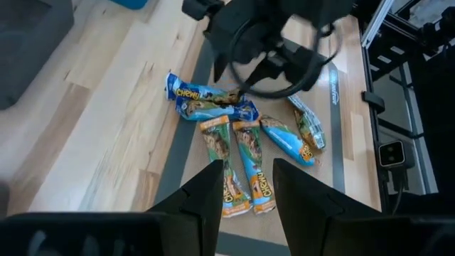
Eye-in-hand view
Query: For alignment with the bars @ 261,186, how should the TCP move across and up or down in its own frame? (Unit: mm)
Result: right by 33 millimeters, down by 124 millimeters
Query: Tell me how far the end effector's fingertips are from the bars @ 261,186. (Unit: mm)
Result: 214 millimeters
